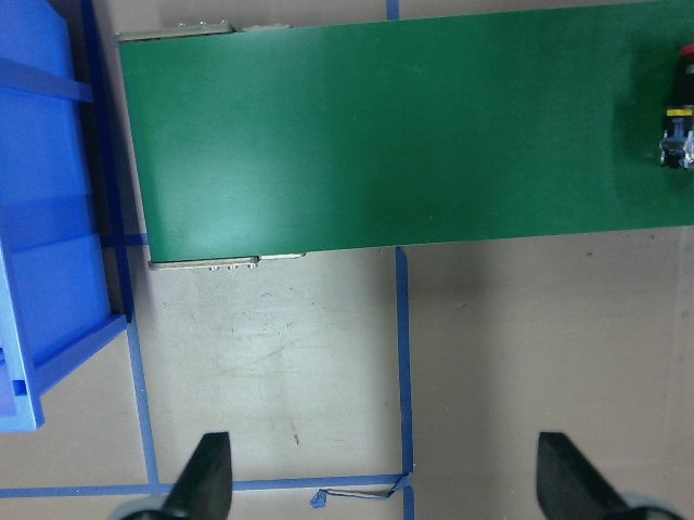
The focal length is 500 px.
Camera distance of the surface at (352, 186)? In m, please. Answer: Around 0.353 meters.
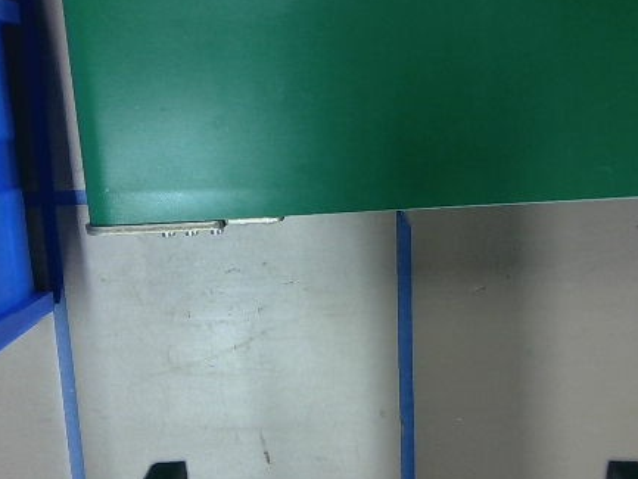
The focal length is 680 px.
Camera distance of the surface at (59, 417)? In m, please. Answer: Around 0.503 meters.
